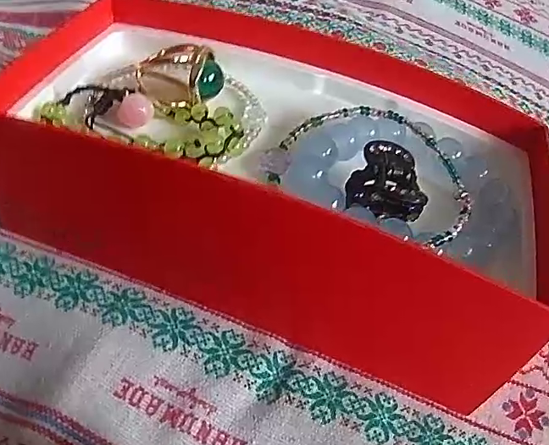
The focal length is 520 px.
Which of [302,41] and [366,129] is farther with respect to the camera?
[302,41]

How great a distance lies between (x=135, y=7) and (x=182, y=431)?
0.523 feet

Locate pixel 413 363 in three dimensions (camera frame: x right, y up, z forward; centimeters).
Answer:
(4.1, -3.8, 14.2)

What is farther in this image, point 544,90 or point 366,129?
point 544,90

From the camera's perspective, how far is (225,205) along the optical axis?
12.6cm

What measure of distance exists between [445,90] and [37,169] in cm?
13.9

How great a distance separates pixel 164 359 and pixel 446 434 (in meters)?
0.088

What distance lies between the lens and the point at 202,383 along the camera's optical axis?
14.1 cm

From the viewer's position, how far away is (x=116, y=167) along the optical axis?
0.424 feet

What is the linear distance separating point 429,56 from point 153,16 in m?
0.155

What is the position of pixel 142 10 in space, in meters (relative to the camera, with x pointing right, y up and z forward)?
(-0.047, 0.087, 0.193)

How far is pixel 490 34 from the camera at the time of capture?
1.042ft

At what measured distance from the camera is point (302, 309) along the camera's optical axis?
14.3cm

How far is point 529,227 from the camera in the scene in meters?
0.151

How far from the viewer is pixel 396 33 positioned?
29.3 centimetres

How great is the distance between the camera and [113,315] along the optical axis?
5.84 inches

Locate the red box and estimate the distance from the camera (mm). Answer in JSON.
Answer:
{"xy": [263, 266], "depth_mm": 137}

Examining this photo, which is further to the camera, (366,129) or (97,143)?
(366,129)
